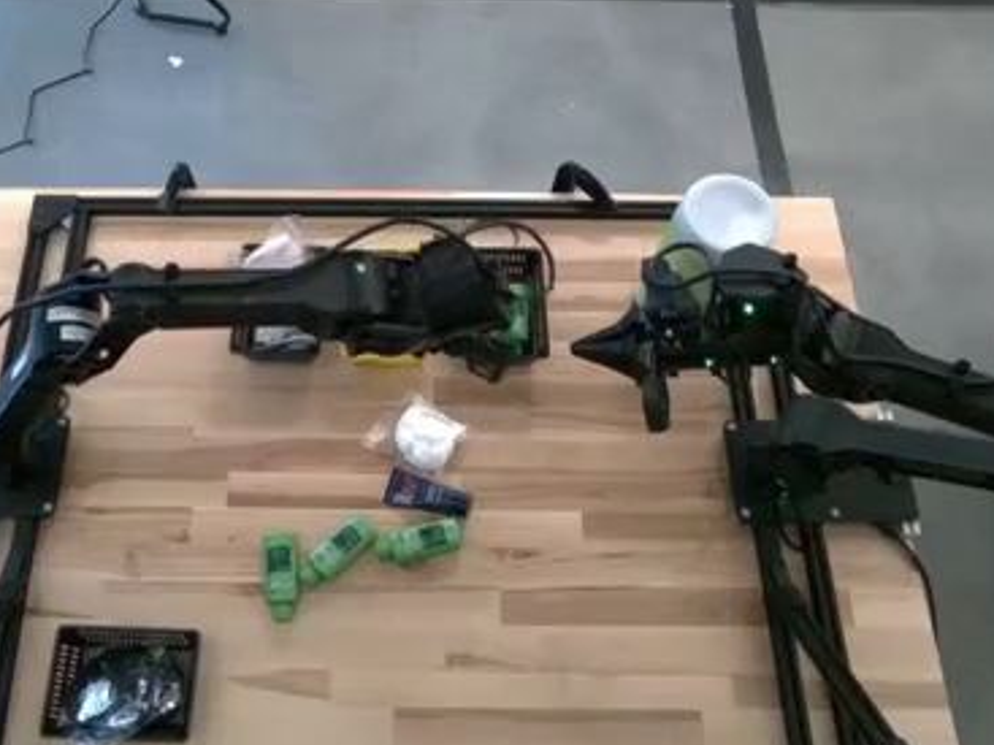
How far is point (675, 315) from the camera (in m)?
0.794
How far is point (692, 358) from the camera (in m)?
0.841
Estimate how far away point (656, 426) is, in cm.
82.9
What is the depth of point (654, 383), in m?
0.809
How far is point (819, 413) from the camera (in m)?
0.913
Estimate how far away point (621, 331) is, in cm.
88.0
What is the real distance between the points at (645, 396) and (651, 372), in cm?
2.8
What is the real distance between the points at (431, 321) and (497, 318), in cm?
5.6
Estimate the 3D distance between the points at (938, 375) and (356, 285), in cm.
51.5
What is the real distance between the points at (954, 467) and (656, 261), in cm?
33.9
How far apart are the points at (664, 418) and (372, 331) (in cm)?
30.1
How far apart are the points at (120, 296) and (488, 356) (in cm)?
36.0
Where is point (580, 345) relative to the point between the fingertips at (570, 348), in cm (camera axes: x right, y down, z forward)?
0.9, -0.3, -1.2
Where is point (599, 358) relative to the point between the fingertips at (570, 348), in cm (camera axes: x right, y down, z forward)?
2.8, 1.1, -1.3
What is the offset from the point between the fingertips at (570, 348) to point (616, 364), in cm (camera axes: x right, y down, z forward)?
4.3, 1.7, -1.9
